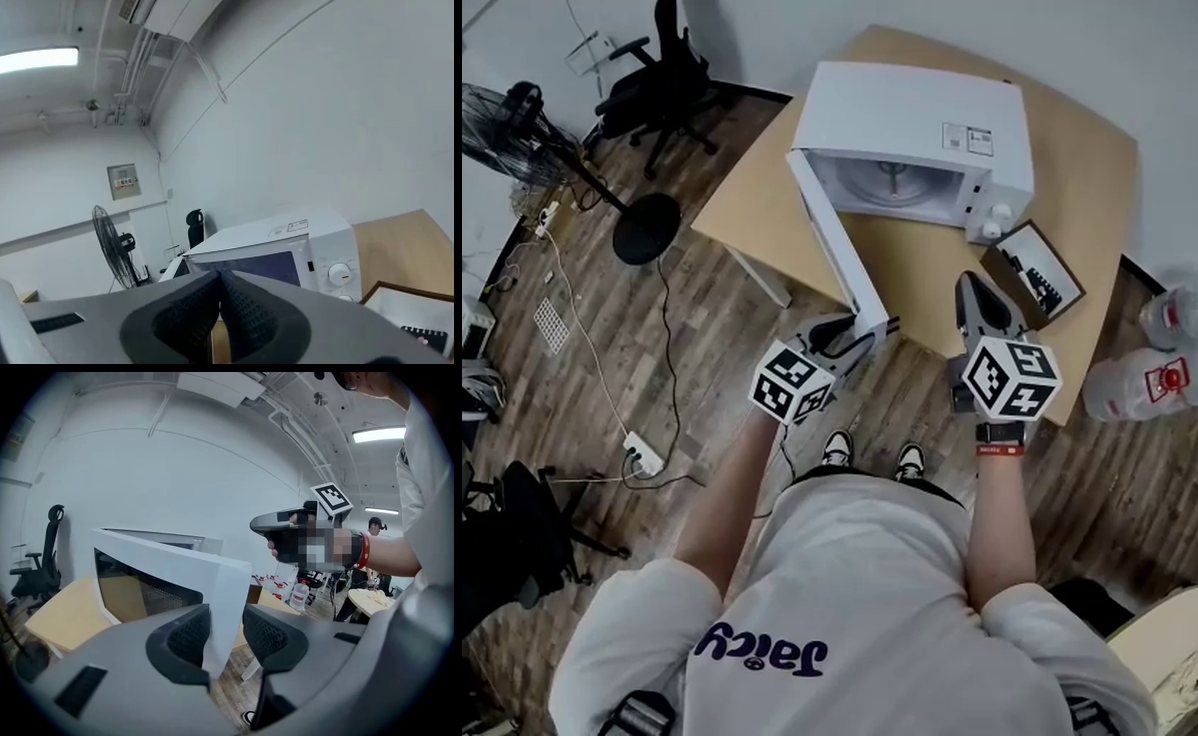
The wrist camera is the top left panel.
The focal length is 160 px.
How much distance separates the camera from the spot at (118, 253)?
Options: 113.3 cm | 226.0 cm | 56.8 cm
113.3 cm
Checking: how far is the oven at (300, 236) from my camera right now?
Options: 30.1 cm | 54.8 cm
30.1 cm
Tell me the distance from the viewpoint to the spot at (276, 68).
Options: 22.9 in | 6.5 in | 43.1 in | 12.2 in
43.1 in
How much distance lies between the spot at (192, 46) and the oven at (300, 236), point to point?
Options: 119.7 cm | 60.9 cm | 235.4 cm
235.4 cm
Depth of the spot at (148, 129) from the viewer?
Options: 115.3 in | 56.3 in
115.3 in
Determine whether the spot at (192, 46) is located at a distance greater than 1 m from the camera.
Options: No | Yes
Yes
